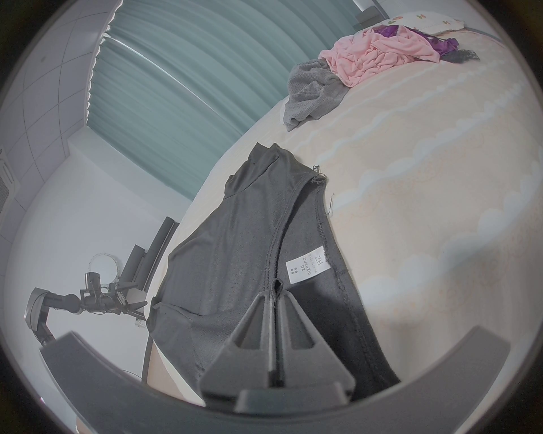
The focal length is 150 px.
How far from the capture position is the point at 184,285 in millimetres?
259

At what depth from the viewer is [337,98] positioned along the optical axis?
230 millimetres

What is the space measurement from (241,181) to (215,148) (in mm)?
1702

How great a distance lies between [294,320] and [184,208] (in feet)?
9.343

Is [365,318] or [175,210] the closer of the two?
[365,318]

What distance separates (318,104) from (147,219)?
8.444 feet

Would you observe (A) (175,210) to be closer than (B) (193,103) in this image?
No

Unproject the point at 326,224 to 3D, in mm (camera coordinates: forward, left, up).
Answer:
(116, -45, -6)

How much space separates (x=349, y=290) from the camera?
7.9 centimetres

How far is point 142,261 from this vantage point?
1579mm

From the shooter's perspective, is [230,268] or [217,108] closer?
[230,268]

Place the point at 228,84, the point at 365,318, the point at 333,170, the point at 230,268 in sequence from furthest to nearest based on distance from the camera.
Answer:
the point at 228,84 > the point at 230,268 > the point at 333,170 > the point at 365,318

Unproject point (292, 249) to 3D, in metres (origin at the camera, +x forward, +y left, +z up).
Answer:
(0.128, -0.019, -0.029)

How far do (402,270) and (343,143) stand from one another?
150mm

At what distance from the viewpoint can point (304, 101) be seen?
25.5cm

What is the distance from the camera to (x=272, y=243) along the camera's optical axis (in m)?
0.145

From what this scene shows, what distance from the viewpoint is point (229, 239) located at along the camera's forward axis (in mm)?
224

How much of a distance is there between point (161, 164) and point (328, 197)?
265.7 centimetres

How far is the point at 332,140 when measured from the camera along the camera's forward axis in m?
0.173

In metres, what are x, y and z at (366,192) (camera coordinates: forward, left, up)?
(0.104, -0.077, 0.019)

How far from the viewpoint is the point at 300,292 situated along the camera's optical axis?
9.9cm

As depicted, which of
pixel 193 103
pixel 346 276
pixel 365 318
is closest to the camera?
pixel 365 318

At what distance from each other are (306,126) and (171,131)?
2061 mm
